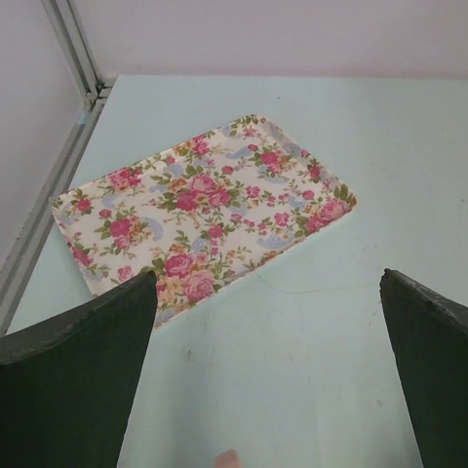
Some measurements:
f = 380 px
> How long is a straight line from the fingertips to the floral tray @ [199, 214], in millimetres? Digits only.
303
